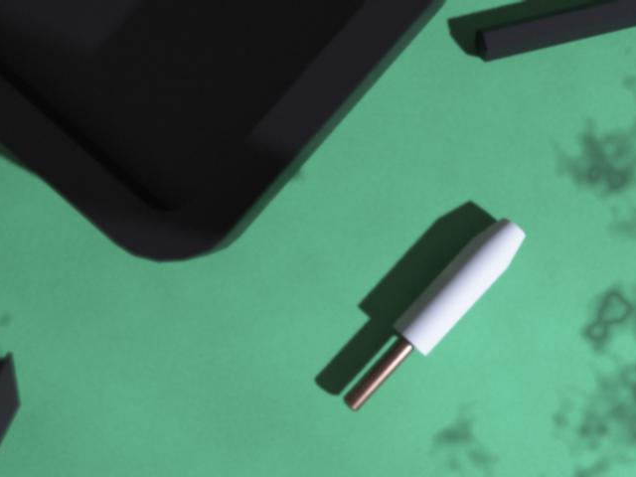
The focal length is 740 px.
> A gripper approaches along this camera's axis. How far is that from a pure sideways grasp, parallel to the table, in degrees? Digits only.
88
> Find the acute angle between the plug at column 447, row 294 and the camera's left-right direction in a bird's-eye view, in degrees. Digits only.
47
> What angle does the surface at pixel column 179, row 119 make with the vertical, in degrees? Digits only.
90
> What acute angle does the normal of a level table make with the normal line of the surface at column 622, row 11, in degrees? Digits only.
0
